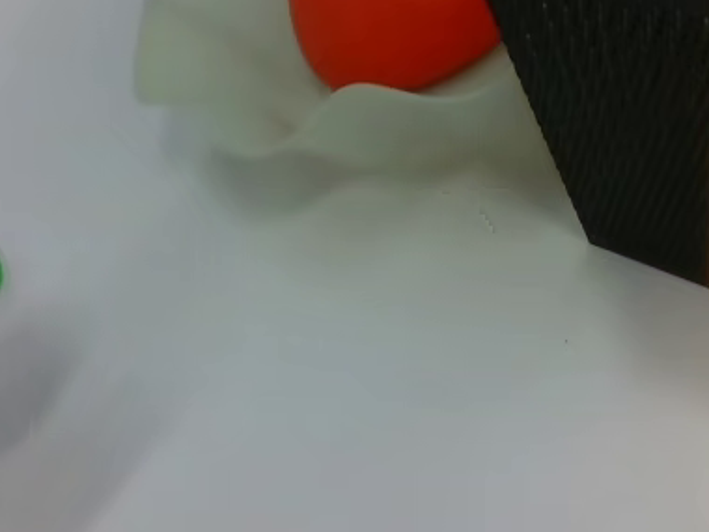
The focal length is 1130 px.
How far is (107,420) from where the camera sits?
0.370 meters

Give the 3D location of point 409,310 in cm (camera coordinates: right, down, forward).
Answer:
(1.7, 1.4, 34.5)

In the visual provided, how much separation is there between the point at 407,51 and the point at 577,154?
11.5cm

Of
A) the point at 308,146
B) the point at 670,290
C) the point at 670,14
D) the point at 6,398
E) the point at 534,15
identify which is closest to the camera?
the point at 670,14

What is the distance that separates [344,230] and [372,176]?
0.025 m

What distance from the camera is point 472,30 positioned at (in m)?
0.393

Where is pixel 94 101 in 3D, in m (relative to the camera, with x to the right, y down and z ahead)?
(-0.117, -0.074, 0.514)

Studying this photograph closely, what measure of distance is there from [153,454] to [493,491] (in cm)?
11.4

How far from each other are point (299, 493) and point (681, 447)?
0.105 m

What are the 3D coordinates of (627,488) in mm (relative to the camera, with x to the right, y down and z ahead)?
(66, 54, 276)

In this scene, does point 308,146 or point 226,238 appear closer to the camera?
point 308,146

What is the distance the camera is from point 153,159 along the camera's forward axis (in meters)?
0.461

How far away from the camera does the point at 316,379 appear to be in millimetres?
343

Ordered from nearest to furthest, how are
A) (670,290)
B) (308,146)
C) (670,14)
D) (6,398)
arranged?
(670,14) < (670,290) < (308,146) < (6,398)

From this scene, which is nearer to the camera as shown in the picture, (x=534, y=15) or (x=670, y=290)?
(x=534, y=15)

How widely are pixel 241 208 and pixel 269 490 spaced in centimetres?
12.6

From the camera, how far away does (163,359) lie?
379mm

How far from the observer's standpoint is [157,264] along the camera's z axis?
0.414 meters

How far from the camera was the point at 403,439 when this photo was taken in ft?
1.031

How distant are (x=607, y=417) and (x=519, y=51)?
0.316 feet

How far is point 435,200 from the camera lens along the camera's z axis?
1.224ft

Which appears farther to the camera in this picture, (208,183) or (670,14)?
(208,183)

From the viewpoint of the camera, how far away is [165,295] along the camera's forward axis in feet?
1.311
